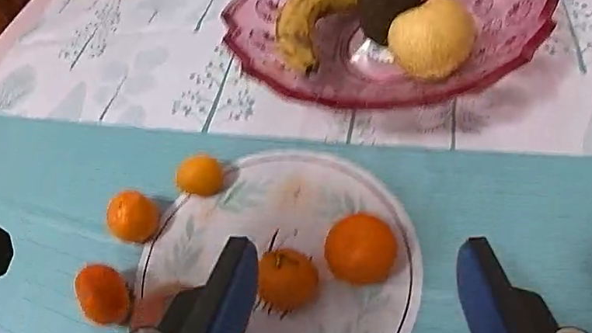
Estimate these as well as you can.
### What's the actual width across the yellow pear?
The true width of the yellow pear is 0.071 metres.

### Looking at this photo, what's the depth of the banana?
The camera is separated from the banana by 0.400 metres.

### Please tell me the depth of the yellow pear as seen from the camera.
The yellow pear lies at roughly 0.347 metres from the camera.

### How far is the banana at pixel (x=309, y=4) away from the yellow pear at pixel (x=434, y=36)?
Between the banana at pixel (x=309, y=4) and the yellow pear at pixel (x=434, y=36), the distance is 0.118 metres.

